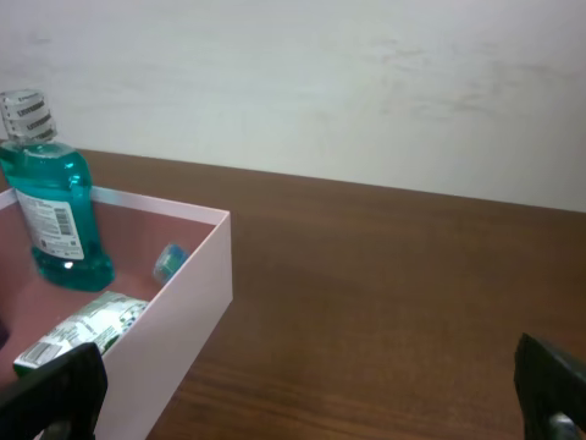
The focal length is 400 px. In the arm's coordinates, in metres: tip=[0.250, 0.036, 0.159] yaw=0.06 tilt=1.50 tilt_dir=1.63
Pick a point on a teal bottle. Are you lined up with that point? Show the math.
Teal bottle: pixel (47, 172)
Where the gripper would land, going straight down: below the picture
Error right in the picture ≈ -0.188 m
Error up in the picture ≈ 0.214 m
Picture right, in the arm's axes = (cos(yaw), sin(yaw)) = (cos(0.06), sin(0.06)) = (0.998, 0.060)
Picture up, in the arm's axes = (-sin(yaw), cos(yaw)) = (-0.060, 0.998)
Move = error right × picture right + error up × picture up = -0.188 × (0.998, 0.060) + 0.214 × (-0.060, 0.998) = (-0.200, 0.202) m
Target = tip + move = (0.250, 0.036) + (-0.200, 0.202) = (0.050, 0.238) m
Length of the move = √((-0.200)² + 0.202²) = 0.284 m
Lined up (within 0.02 m)? 0.284 ≥ 0.02, so no
